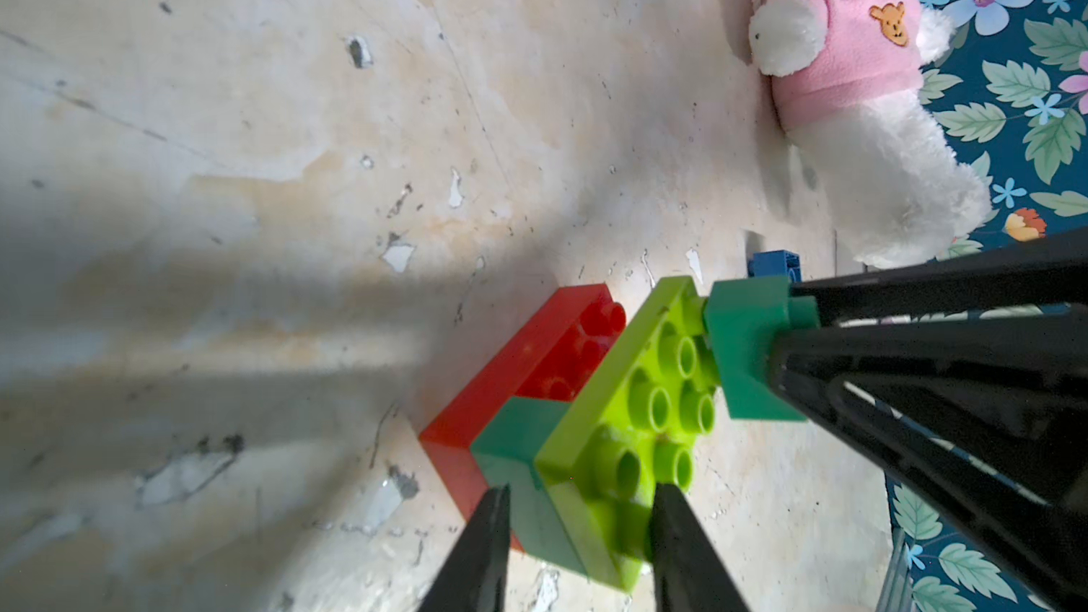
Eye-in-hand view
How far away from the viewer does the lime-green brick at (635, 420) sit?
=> About 8.9 cm.
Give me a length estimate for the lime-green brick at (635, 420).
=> About 5.2 cm.
